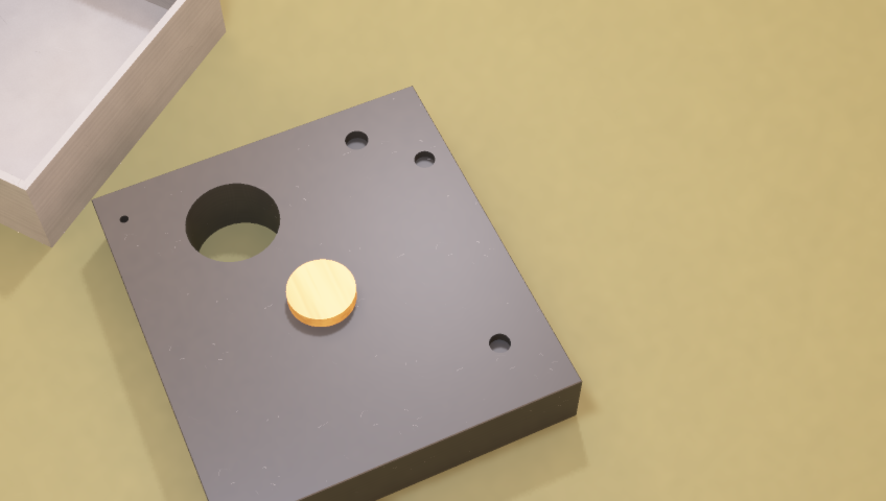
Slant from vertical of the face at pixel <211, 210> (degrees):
0 deg
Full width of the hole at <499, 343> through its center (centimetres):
1.2 cm
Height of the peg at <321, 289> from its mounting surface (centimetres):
0.8 cm
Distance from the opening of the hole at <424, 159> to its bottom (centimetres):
0.6 cm
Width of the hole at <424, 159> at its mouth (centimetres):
1.2 cm
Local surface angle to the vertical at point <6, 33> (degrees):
90 deg
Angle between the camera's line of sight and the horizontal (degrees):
57 deg
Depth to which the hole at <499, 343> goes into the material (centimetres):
0.7 cm
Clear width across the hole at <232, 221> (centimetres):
5.3 cm
